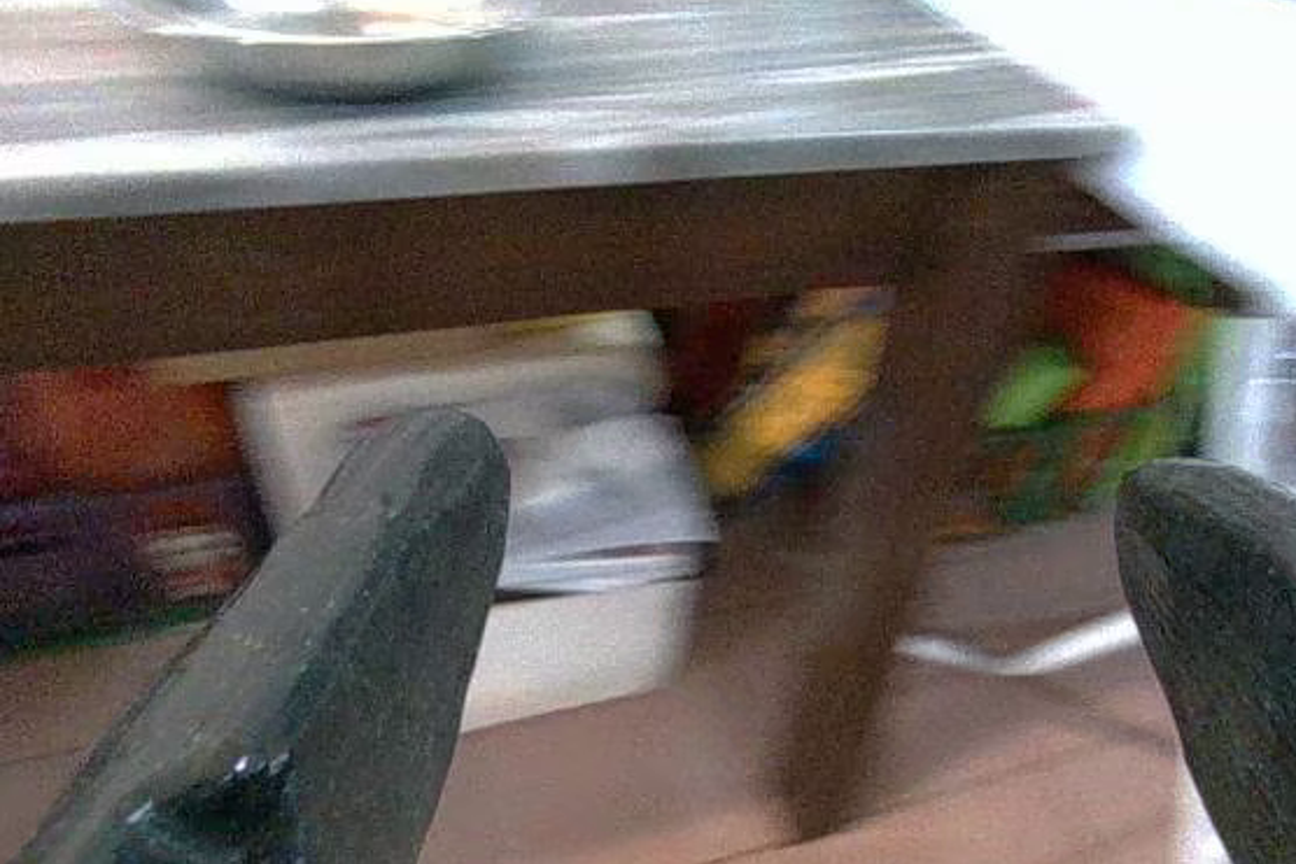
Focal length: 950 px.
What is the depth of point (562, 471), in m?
0.869
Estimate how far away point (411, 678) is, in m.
0.075
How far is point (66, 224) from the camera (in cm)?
31.4
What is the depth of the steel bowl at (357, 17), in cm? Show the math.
Real span ~ 15.0 cm
Edge pixels: (127, 17), (527, 17)
Span in the image = 527 - 127 = 400 px
Distance from the camera = focal length * real span / span in the image = 950 * 15.0 / 400 = 35.6 cm
